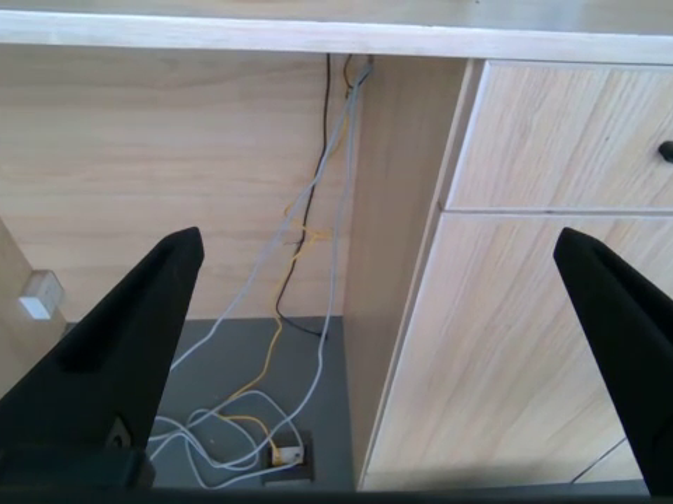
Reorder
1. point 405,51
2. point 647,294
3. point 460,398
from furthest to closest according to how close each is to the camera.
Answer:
point 460,398 → point 405,51 → point 647,294

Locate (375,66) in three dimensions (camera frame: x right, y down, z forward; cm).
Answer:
(5.3, -25.1, 63.5)

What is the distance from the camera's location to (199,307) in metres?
1.127

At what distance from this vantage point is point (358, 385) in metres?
0.841

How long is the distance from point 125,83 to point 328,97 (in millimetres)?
316

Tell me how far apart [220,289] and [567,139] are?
0.891m

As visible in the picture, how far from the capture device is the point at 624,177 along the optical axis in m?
0.354

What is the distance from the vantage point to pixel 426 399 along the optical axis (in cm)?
59.3

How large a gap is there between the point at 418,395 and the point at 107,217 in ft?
2.272

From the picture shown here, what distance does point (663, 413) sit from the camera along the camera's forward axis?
0.083 metres

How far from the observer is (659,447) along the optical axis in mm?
84

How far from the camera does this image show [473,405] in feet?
2.013

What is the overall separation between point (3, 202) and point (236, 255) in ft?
1.434

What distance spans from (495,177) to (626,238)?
15.3 centimetres

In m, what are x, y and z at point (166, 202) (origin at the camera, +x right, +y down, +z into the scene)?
(-0.326, -0.093, 0.899)

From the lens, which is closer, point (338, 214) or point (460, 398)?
point (460, 398)

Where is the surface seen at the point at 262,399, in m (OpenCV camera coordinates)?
(-0.162, 0.330, 1.024)

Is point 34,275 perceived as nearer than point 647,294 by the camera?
No

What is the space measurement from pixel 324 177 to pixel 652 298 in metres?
0.782

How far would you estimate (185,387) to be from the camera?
1.040 metres

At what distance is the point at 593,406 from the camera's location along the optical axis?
634mm

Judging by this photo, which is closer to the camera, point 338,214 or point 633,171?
point 633,171

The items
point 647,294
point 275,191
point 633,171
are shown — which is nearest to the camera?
point 647,294
